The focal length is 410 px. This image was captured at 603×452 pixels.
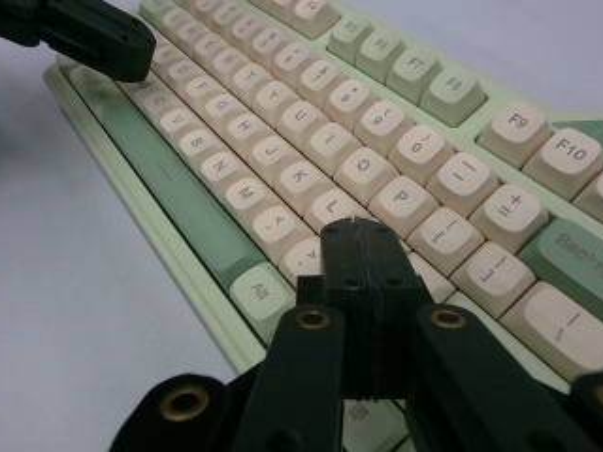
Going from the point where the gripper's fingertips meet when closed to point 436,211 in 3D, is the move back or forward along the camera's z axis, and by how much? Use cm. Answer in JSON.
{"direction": "forward", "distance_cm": 1.9}

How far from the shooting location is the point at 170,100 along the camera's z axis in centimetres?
19.2

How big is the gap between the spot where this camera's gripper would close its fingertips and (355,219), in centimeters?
1.5

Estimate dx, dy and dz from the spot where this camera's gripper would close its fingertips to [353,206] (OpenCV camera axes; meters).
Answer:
(0.004, -0.013, 0.028)

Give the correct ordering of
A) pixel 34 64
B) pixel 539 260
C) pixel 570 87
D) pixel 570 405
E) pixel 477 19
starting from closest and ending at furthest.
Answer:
1. pixel 570 405
2. pixel 539 260
3. pixel 570 87
4. pixel 477 19
5. pixel 34 64

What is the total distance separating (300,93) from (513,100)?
85mm

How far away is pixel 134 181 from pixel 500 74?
180mm

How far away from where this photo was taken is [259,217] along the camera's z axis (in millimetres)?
146

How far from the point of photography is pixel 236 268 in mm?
140

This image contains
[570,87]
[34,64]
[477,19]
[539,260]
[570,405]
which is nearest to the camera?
[570,405]

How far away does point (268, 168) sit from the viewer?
0.158 m

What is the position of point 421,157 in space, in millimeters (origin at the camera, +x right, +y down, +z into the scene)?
(41, -24, 140)

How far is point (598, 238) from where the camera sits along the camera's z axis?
112 millimetres

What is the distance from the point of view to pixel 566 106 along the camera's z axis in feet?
0.589

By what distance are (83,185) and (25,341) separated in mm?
81

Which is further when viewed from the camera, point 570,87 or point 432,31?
point 432,31

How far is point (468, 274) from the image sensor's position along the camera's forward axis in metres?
0.119

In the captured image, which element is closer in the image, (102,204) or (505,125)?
(505,125)

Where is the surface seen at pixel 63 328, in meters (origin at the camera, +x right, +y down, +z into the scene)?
(-0.099, 0.043, 0.174)

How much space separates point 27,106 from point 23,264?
12.4cm

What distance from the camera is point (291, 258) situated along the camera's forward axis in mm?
135

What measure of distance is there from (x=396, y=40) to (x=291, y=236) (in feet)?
0.308

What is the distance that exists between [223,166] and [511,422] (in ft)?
0.455

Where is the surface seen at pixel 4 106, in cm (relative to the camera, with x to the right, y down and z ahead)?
(-19.1, -7.7, 27.0)

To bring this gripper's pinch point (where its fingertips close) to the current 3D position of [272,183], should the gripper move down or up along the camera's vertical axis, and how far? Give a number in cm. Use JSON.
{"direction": "up", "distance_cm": 2.3}

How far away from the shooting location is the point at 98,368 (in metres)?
0.161

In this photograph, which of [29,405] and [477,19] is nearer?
[29,405]
